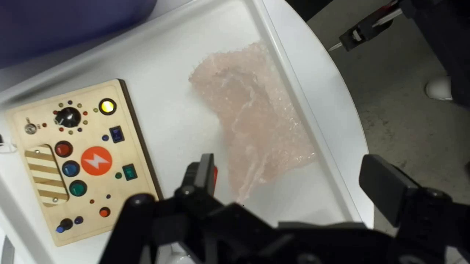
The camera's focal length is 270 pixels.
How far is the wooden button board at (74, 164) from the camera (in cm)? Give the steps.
Real size ≈ 15.9 cm
Endpoints: (31, 179), (143, 142)
Size in pixels = √((143 − 31)² + (179 − 142)²) = 118 px
Depth = focal length × real size ÷ size in pixels = 270 × 15.9 ÷ 118 = 36.4 cm
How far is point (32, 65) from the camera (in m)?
0.378
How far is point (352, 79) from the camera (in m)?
1.228
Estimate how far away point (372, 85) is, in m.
1.238
